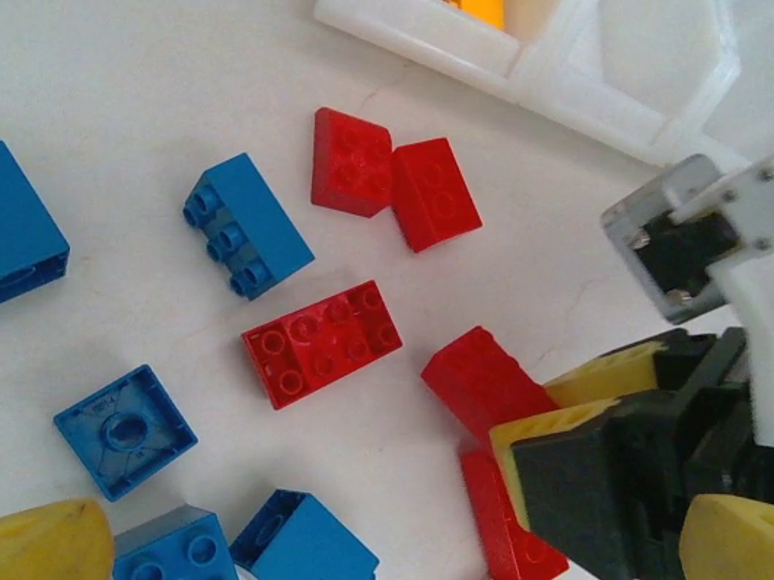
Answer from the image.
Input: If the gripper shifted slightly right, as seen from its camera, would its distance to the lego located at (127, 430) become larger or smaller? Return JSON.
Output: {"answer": "larger"}
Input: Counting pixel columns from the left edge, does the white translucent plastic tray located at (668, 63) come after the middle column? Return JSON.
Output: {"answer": "yes"}
